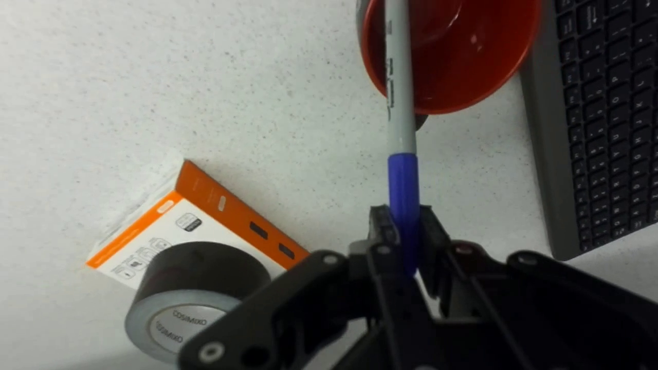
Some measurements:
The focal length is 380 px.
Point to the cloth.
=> cloth not found
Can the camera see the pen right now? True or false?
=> true
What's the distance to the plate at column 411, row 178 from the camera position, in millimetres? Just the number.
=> not in view
